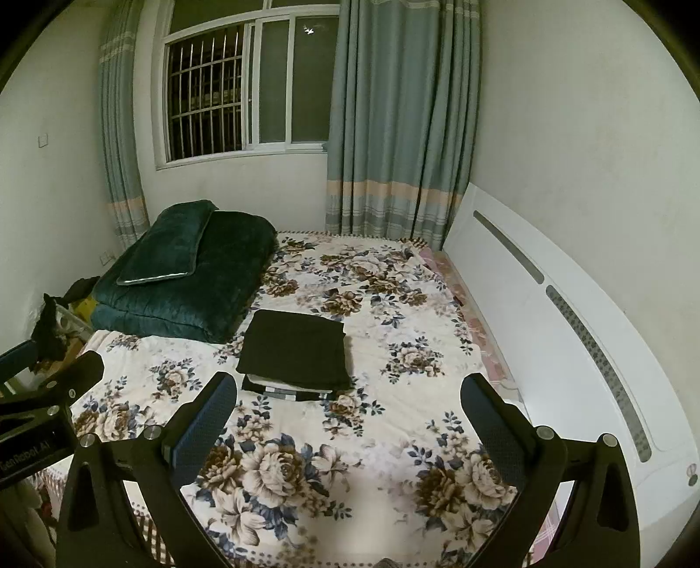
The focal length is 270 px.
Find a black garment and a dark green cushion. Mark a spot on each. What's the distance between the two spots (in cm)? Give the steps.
Black garment: at (297, 350), depth ≈ 75.0 cm
Dark green cushion: at (166, 253), depth ≈ 91.3 cm
Offset across the image ≈ 69.6 cm
Depth offset = 91.3 − 75.0 = 16.3 cm
Total distance = √(offset across the image² + depth offset²) = √(69.6² + 16.3²) = 71.5 cm
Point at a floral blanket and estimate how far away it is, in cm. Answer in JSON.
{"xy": [361, 478], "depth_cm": 54.9}
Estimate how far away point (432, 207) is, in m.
1.532
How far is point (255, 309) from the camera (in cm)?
100.2
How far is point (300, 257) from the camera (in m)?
1.299
